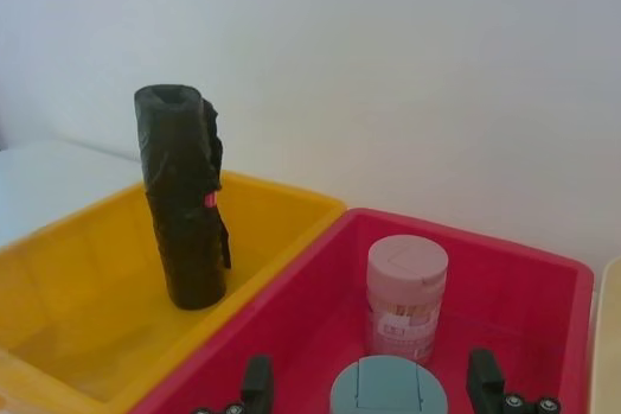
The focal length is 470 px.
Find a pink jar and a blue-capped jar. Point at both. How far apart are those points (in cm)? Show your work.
Pink jar: at (404, 297), depth ~ 28.0 cm
Blue-capped jar: at (386, 405), depth ~ 19.3 cm
Difference in the image plane ~ 4.2 cm
Depth difference = 28.0 - 19.3 = 8.7 cm
Total distance = sqrt(difference in the image plane**2 + depth difference**2) = sqrt(4.2**2 + 8.7**2) = 9.7 cm
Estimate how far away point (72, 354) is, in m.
0.323
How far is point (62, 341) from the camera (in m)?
0.333
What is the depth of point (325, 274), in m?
0.335
